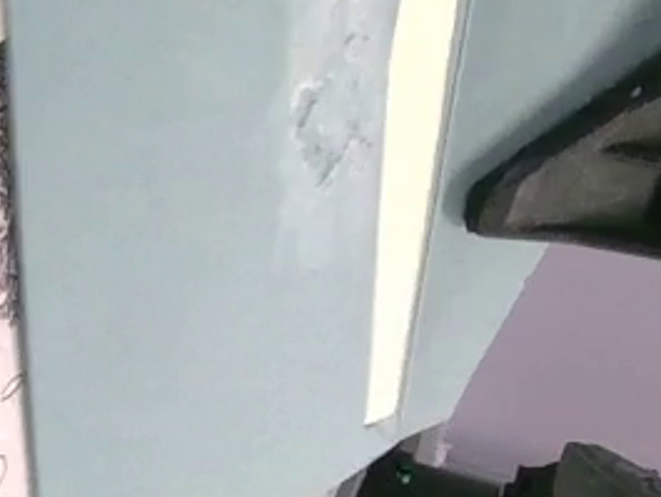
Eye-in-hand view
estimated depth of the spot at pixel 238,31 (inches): 7.3
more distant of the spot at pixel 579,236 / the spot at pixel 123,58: spot at pixel 579,236
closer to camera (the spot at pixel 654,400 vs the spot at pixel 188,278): spot at pixel 188,278
